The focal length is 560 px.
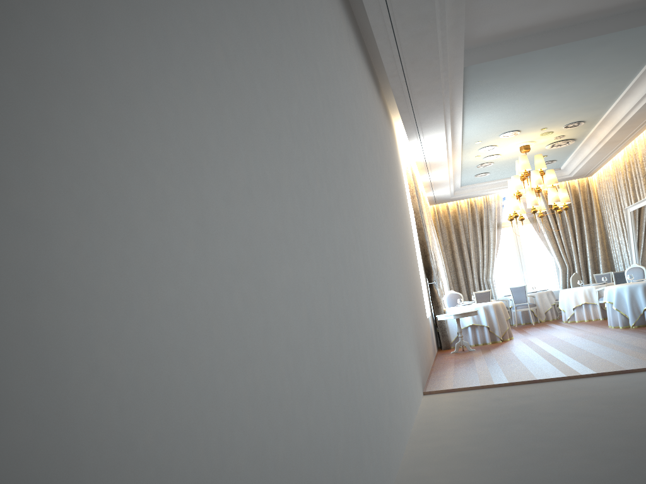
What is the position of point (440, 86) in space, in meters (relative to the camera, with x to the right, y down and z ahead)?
(1.65, -2.20, 7.89)

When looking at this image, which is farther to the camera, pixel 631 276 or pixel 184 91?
pixel 631 276

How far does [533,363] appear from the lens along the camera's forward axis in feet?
26.2

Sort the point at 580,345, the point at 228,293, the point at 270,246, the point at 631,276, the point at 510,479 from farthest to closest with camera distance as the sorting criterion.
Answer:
the point at 631,276
the point at 580,345
the point at 510,479
the point at 270,246
the point at 228,293

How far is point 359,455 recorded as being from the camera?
2876 mm

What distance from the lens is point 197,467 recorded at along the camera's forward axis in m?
1.26

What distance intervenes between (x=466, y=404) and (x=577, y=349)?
3.76 meters

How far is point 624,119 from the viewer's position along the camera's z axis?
11.3m

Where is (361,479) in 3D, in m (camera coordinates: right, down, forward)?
(0.20, 1.21, 2.84)

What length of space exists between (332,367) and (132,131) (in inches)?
66.7

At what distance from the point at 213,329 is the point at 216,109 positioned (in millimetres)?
703

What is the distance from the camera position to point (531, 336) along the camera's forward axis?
1194 cm

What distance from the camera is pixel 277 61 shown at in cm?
260

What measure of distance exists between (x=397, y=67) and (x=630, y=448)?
16.4ft

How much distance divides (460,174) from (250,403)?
1424 centimetres

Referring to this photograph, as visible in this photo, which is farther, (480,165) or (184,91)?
(480,165)

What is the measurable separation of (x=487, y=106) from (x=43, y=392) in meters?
9.98

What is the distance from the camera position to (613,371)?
650 centimetres

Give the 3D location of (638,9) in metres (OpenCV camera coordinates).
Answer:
(4.25, -3.13, 7.53)

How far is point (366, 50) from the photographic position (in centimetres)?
735

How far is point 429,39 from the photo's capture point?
641 cm

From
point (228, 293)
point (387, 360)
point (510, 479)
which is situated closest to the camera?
point (228, 293)
